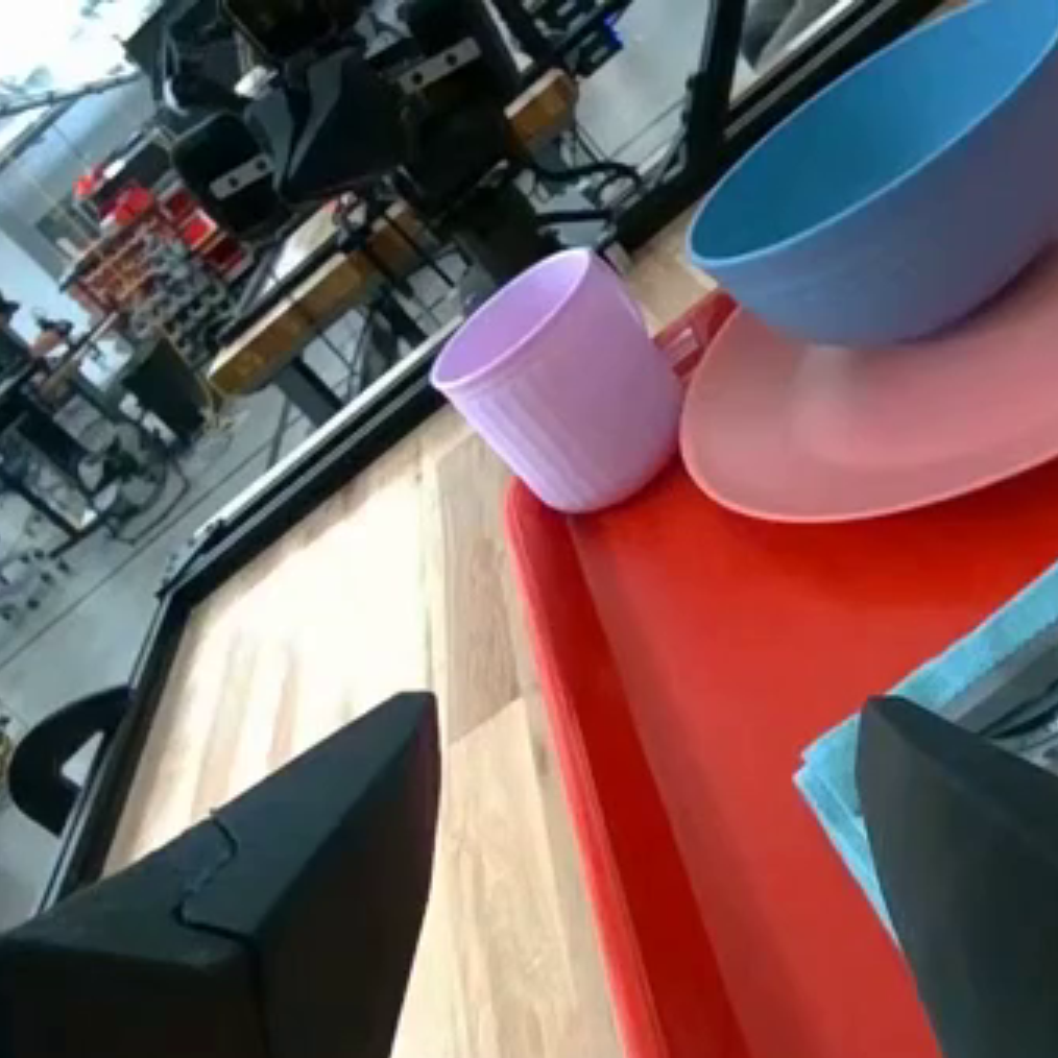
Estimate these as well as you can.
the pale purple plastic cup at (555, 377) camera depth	41.9 centimeters
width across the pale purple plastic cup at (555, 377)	11.5 centimeters
